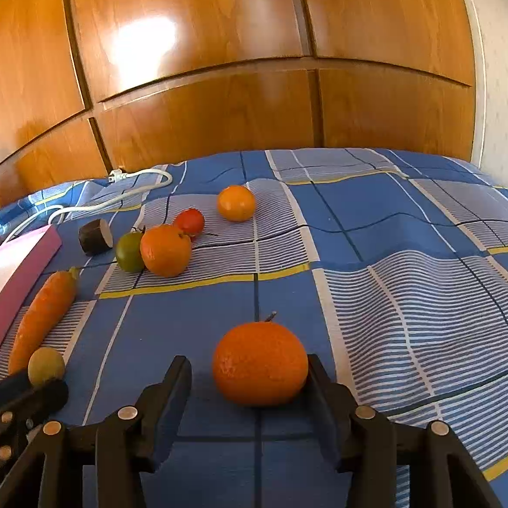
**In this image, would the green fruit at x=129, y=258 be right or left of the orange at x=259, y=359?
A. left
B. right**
A

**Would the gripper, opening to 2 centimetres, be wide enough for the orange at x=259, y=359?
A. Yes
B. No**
B

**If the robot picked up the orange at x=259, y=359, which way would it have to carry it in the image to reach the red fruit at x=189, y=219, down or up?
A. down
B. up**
B

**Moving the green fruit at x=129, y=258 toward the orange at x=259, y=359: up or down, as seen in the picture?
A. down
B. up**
A

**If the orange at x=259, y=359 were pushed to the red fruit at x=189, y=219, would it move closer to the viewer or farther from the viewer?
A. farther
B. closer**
A

